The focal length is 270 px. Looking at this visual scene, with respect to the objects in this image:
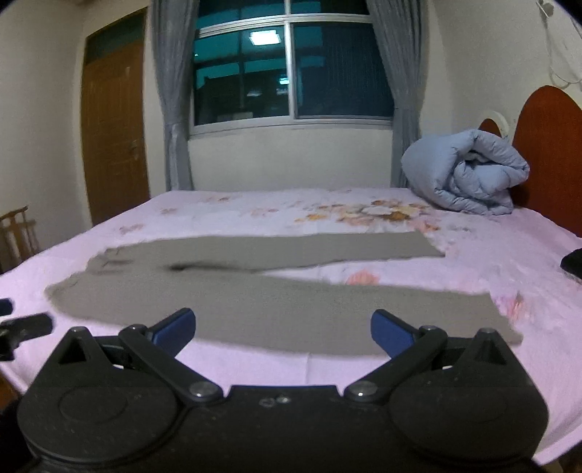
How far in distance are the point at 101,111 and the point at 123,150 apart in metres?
0.512

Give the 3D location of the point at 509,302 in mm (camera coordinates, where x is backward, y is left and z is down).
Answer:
(-352, -394, 95)

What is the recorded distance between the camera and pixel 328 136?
1834 mm

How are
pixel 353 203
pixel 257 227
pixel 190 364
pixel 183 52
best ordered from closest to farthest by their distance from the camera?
pixel 190 364, pixel 257 227, pixel 353 203, pixel 183 52

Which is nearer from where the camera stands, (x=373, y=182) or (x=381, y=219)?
(x=381, y=219)

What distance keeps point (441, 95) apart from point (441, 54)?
36.9 centimetres

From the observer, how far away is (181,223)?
934 mm

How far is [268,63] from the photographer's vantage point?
5.677ft

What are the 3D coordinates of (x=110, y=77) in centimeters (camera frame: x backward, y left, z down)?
(-170.8, 162.8, -157.9)

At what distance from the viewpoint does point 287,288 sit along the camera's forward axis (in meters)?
0.461

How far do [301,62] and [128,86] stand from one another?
1.488 m

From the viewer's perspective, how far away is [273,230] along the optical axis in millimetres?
776

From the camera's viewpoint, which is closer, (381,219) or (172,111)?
(381,219)

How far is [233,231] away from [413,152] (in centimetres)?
97.0

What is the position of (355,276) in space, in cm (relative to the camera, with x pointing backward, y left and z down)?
(-49.3, -12.6, 5.1)

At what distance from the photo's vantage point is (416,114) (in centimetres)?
161.8

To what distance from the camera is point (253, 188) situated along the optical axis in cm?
199.0

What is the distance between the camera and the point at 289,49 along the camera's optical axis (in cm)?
166.4

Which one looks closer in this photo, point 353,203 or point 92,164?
point 353,203

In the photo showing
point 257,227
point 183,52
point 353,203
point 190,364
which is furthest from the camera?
point 183,52

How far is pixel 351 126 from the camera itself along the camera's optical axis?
1813 millimetres

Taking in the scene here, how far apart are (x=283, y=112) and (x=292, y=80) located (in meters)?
0.276

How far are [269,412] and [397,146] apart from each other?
2.029m
